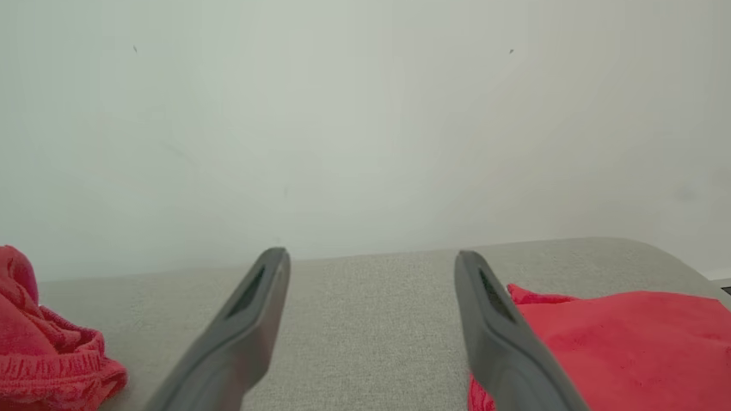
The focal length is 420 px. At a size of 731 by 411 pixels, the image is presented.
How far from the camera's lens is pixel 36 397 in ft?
0.738

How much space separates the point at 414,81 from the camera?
64.7cm

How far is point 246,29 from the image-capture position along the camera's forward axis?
612 mm

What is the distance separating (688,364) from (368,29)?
1.790 feet

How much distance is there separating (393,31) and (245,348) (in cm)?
61.1

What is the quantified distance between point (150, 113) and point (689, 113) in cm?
87.5

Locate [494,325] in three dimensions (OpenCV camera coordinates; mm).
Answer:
(26, 24, 84)

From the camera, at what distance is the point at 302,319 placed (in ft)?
1.242

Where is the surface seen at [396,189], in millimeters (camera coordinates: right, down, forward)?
(51, -26, 719)

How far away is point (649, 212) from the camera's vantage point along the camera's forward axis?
2.472 ft

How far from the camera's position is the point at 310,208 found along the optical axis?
726 mm

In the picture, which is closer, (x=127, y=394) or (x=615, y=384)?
(x=615, y=384)

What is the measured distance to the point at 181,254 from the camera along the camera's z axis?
752 mm

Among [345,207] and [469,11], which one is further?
[345,207]

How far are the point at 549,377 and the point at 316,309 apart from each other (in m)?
0.334

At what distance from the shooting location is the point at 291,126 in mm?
669

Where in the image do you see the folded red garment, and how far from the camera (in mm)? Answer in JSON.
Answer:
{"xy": [653, 356], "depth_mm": 261}

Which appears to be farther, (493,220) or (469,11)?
(493,220)
